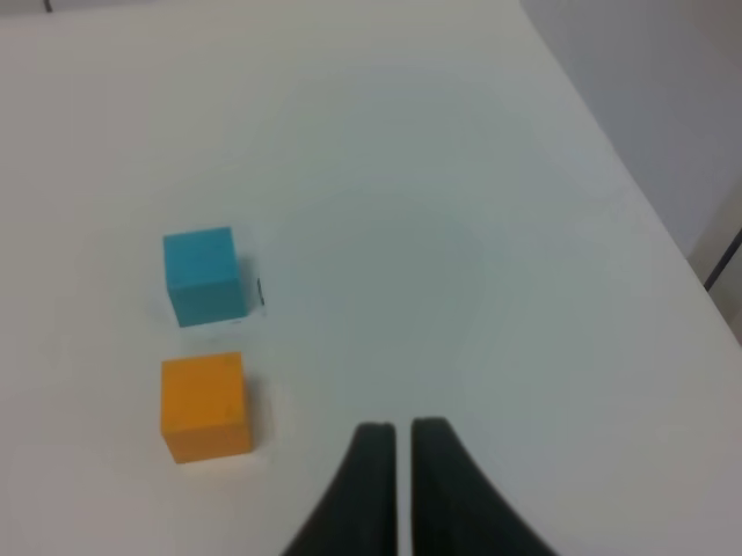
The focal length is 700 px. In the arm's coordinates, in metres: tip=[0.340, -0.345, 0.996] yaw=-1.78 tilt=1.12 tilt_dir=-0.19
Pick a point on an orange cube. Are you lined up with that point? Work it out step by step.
Orange cube: pixel (204, 417)
Going straight down, the gripper lands: below the picture
Error right in the picture ≈ -0.084 m
Error up in the picture ≈ 0.126 m
Picture right, in the arm's axes = (cos(yaw), sin(yaw)) = (cos(-1.78), sin(-1.78)) = (-0.208, -0.978)
Picture up, in the arm's axes = (-sin(yaw), cos(yaw)) = (0.978, -0.208)
Move = error right × picture right + error up × picture up = -0.084 × (-0.208, -0.978) + 0.126 × (0.978, -0.208) = (0.141, 0.056) m
Goal = tip + move = (0.340, -0.345) + (0.141, 0.056) = (0.481, -0.289) m
Distance to move = √(0.141² + 0.056²) = 0.152 m
Lined up (within 0.02 m)? 0.152 ≥ 0.02, so no
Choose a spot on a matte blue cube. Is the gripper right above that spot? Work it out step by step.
Matte blue cube: pixel (202, 269)
Going straight down, the gripper lands: below the picture
Error right in the picture ≈ -0.096 m
Error up in the picture ≈ 0.218 m
Picture right, in the arm's axes = (cos(yaw), sin(yaw)) = (cos(-1.78), sin(-1.78)) = (-0.208, -0.978)
Picture up, in the arm's axes = (-sin(yaw), cos(yaw)) = (0.978, -0.208)
Move = error right × picture right + error up × picture up = -0.096 × (-0.208, -0.978) + 0.218 × (0.978, -0.208) = (0.233, 0.049) m
Goal = tip + move = (0.340, -0.345) + (0.233, 0.049) = (0.573, -0.296) m
Distance to move = √(0.233² + 0.049²) = 0.238 m
Lined up (within 0.02 m)? 0.238 ≥ 0.02, so no
